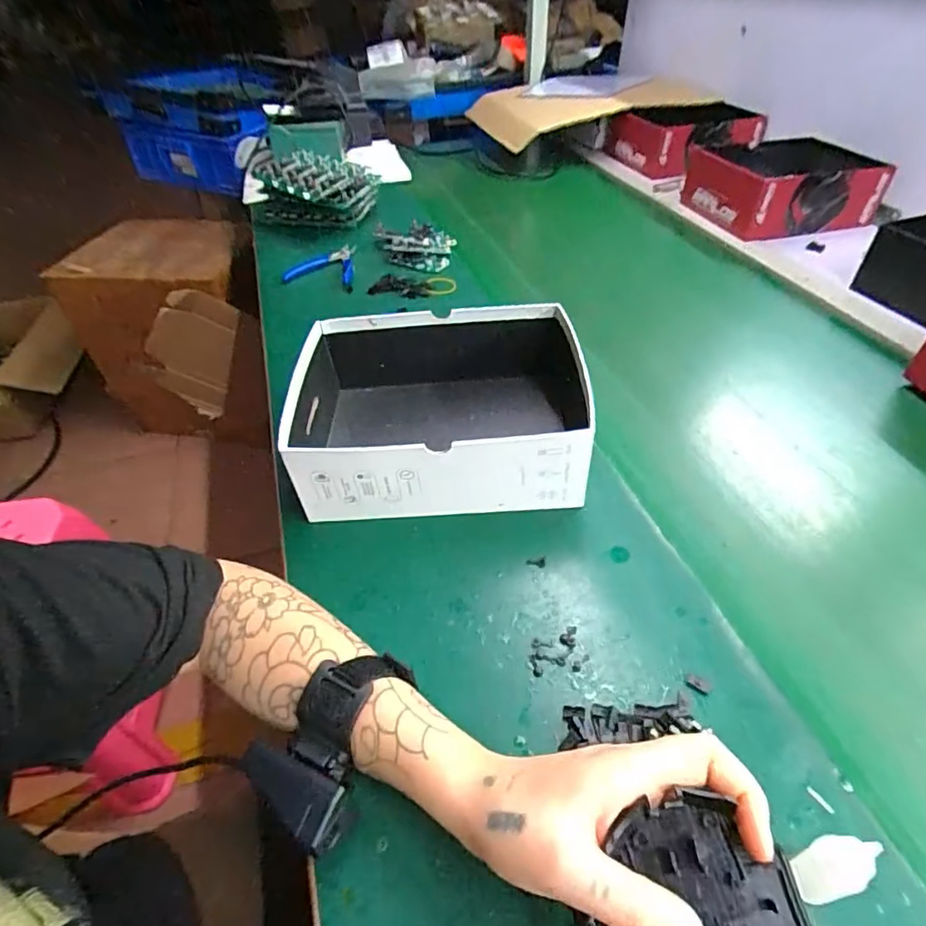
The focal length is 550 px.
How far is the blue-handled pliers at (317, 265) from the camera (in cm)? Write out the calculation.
Opposite edges: (281, 275), (353, 284)
Physical size across the view: about 10.7 cm
Apparent size = sqrt((353 - 281)^2 + (284 - 275)^2) = 73 px
Depth = focal length * physical size / apparent size = 550 * 10.7 / 73 = 80.6 cm
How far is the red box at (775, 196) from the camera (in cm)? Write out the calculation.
Opposite edges: (680, 195), (890, 183)
Physical size across the view: about 35.1 cm
Apparent size = sqrt((890 - 680)^2 + (195 - 183)^2) = 210 px
Depth = focal length * physical size / apparent size = 550 * 35.1 / 210 = 91.9 cm
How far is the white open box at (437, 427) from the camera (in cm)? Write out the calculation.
Opposite edges: (277, 431), (596, 412)
Physical size across the view: about 29.3 cm
Apparent size = sqrt((596 - 277)^2 + (431 - 412)^2) = 320 px
Depth = focal length * physical size / apparent size = 550 * 29.3 / 320 = 50.4 cm
